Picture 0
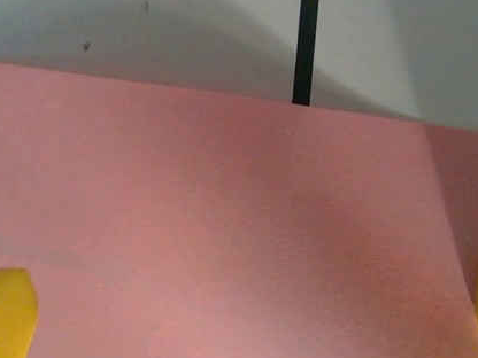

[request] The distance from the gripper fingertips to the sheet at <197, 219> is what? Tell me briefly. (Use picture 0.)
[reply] Roughly 24 millimetres.
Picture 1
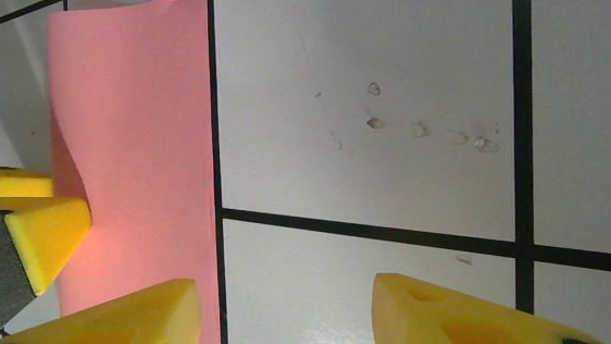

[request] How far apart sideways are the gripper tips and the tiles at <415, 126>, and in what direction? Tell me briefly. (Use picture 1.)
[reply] It's 36 millimetres right.
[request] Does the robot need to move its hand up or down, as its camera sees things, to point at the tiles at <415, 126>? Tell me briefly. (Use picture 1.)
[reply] It has to go up to point at the tiles at <415, 126>.
